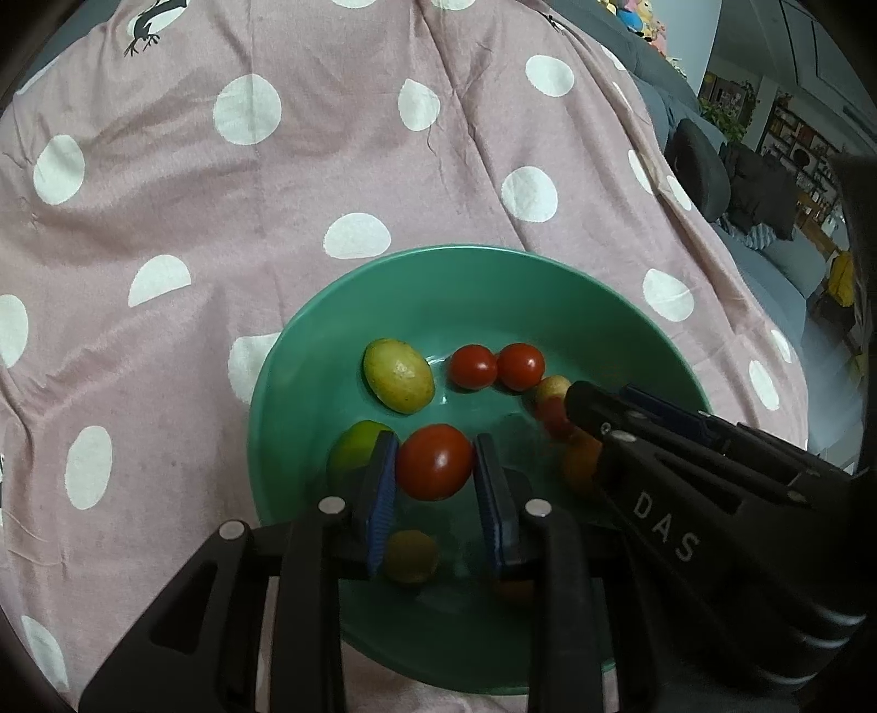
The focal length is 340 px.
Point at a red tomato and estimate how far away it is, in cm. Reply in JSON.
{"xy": [433, 464], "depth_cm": 10.5}
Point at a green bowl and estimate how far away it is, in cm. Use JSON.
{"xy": [455, 278], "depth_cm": 19.3}
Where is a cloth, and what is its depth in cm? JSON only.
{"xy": [190, 179], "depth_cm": 20.6}
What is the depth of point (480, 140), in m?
0.325
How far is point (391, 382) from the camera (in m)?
0.180
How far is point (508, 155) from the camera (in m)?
0.329
